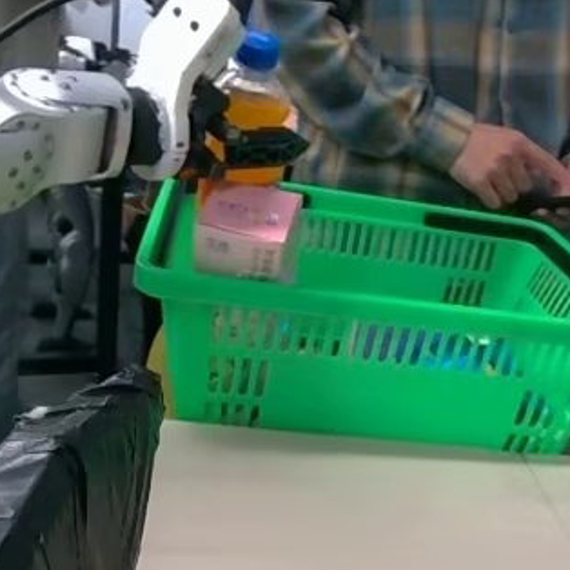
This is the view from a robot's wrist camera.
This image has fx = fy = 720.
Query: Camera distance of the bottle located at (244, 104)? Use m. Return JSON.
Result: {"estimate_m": 0.482}
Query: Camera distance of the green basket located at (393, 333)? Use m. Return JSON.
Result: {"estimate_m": 0.541}
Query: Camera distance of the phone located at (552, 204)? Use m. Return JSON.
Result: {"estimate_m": 0.845}
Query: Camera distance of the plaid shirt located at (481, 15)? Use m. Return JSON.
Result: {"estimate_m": 0.868}
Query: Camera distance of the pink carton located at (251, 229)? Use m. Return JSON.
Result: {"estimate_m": 0.498}
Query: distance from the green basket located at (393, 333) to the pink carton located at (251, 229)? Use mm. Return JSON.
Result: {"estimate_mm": 131}
